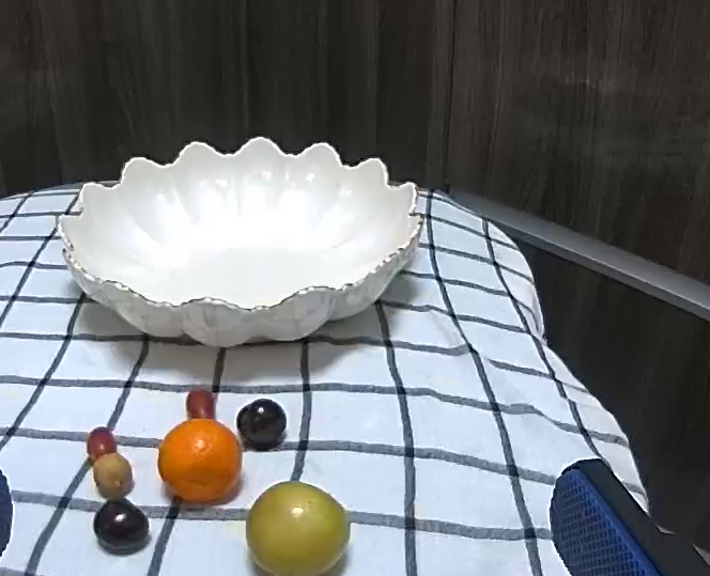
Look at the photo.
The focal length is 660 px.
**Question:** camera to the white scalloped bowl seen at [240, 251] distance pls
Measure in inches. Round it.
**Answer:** around 23 inches

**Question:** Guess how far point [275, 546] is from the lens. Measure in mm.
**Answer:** around 276 millimeters

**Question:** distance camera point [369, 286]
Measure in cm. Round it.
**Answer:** around 44 centimeters

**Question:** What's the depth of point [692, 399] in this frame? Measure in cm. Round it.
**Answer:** around 69 centimeters

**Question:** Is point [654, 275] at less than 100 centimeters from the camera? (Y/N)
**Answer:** Y

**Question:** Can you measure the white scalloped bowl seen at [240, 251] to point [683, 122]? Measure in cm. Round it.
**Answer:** around 45 centimeters

